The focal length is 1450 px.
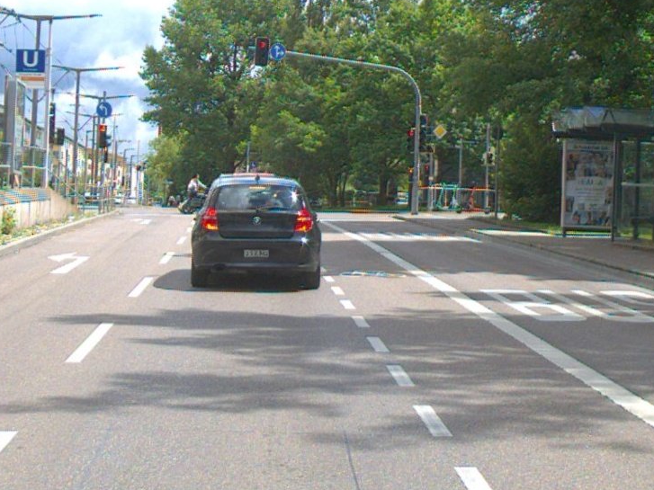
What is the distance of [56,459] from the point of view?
769 centimetres

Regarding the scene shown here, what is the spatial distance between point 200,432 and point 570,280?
1344 cm

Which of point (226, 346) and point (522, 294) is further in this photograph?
point (522, 294)

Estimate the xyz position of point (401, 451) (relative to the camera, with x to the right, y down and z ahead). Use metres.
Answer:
(0.41, 1.09, 8.12)

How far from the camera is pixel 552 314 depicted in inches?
641

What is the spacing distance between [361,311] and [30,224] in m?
16.7

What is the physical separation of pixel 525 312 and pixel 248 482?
9530 mm

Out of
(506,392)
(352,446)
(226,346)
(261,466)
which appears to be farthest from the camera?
(226,346)

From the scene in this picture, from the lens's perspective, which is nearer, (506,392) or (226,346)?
(506,392)

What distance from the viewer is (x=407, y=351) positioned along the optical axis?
12.6 m

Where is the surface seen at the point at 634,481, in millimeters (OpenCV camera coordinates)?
(1540, 1130, 7368)

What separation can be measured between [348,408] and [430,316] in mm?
6156

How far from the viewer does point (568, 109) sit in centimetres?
3856

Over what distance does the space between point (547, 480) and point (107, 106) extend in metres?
48.0

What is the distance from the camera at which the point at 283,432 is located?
8.61 meters

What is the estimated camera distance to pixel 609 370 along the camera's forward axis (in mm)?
11699

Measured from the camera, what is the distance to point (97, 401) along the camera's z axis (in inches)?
380

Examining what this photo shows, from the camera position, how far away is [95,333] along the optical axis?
13.6 meters

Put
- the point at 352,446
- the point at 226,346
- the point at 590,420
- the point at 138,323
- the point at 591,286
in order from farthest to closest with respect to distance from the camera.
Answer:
the point at 591,286 > the point at 138,323 > the point at 226,346 > the point at 590,420 > the point at 352,446

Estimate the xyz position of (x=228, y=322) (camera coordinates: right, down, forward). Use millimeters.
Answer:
(-1006, 740, 14744)

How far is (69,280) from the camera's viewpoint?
64.3 ft

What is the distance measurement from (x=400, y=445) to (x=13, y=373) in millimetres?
3819

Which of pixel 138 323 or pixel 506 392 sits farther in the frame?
pixel 138 323
